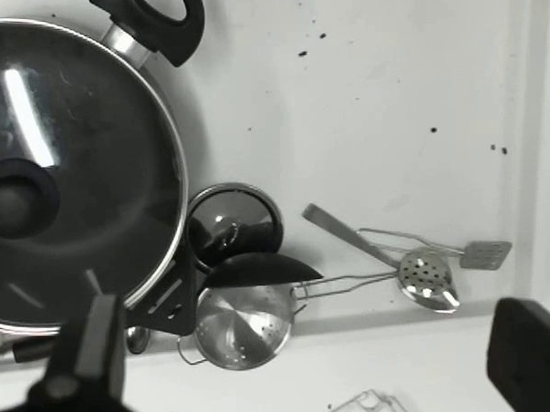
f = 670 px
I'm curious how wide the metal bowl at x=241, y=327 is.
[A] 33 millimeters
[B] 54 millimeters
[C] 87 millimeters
[C] 87 millimeters
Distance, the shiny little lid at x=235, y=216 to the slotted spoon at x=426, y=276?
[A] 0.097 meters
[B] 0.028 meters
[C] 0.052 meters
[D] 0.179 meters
[D] 0.179 meters
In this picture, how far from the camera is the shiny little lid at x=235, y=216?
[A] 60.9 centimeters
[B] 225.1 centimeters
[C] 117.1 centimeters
[A] 60.9 centimeters
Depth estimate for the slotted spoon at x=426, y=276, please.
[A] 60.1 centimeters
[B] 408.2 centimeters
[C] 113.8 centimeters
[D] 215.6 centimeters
[A] 60.1 centimeters
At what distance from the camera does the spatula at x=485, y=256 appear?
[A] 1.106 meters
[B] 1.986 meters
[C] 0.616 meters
[C] 0.616 meters
